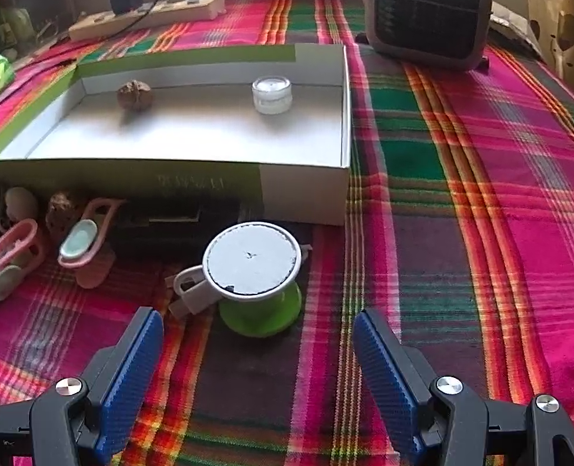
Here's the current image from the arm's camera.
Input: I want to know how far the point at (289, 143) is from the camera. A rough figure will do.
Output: 21cm.
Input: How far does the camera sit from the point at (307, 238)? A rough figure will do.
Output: 17cm.
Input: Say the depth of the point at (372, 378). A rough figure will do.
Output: 10cm.
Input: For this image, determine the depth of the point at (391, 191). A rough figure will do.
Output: 19cm.
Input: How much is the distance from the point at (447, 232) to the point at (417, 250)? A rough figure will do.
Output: 2cm.
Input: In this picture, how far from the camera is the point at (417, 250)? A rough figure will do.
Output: 16cm.
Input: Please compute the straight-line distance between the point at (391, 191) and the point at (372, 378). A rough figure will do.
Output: 11cm.
